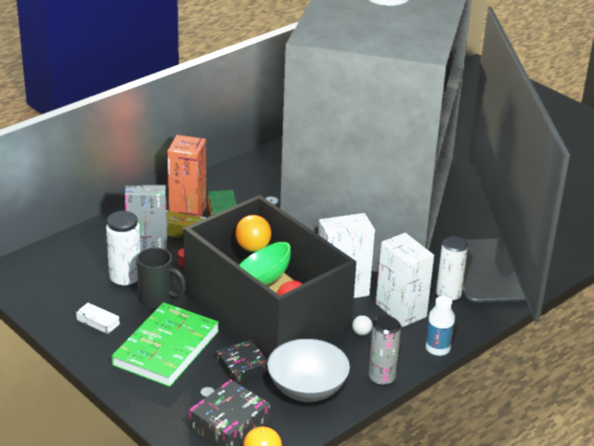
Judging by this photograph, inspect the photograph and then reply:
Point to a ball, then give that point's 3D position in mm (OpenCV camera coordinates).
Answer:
[362,325], at (131, 206, 2529)

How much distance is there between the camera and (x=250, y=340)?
248.9cm

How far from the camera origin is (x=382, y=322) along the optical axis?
2.377m

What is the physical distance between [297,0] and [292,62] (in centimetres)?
338.9

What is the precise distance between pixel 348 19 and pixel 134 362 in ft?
2.691

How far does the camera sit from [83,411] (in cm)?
314.4

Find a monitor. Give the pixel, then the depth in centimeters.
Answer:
(513, 179), 256.1 centimeters

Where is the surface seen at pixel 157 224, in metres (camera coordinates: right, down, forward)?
(-0.299, 0.003, 2.699)

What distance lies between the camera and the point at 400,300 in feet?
8.396

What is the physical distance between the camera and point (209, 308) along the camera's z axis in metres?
2.584

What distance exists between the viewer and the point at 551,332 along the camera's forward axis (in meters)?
3.879

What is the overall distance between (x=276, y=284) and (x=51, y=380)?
746 mm

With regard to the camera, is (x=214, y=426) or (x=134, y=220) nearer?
(x=214, y=426)

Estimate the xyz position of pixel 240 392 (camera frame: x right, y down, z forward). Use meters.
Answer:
(-0.104, 0.313, 2.332)

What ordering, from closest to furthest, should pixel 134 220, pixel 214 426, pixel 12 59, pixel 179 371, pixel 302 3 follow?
pixel 214 426 < pixel 179 371 < pixel 134 220 < pixel 12 59 < pixel 302 3

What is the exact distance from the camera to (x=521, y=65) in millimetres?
2502

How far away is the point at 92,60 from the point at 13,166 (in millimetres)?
2208

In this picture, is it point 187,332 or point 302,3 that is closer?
point 187,332

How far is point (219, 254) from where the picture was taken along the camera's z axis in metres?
2.479
